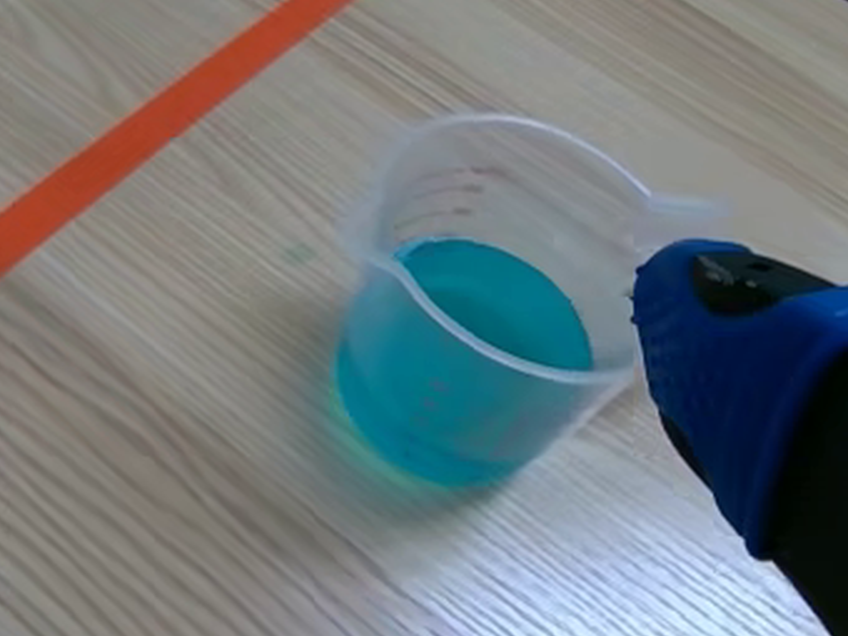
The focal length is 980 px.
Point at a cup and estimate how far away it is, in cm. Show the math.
Position in the image: (500, 238)
Endpoints: (402, 464), (577, 139)
Apparent size = sqrt((577 - 402)^2 + (464 - 139)^2) = 369 px
Physical size: about 11.1 cm
Depth = focal length * physical size / apparent size = 980 * 11.1 / 369 = 29.5 cm
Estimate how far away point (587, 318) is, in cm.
31.6
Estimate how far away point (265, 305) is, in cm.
34.2
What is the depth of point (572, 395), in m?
0.252
